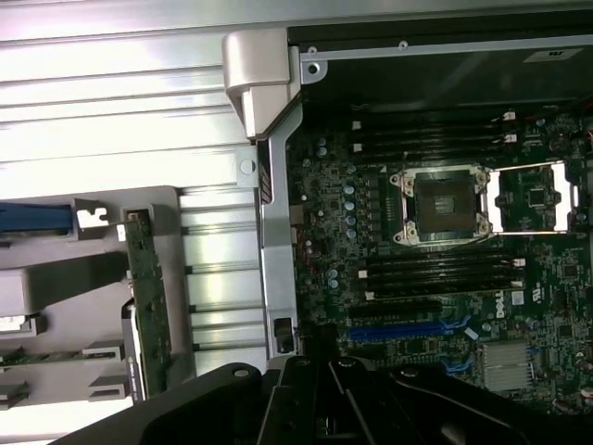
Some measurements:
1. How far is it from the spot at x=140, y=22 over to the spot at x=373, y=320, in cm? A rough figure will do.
Approximately 37 centimetres.
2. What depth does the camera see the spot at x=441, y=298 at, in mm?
It's roughly 349 millimetres from the lens.
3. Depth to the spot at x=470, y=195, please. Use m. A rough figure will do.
Maybe 0.35 metres.
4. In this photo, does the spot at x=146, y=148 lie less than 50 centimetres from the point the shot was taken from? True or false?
true
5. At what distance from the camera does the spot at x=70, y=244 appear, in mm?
Somewhere near 361 millimetres.
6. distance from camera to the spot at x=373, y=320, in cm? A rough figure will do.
Maybe 35 centimetres.
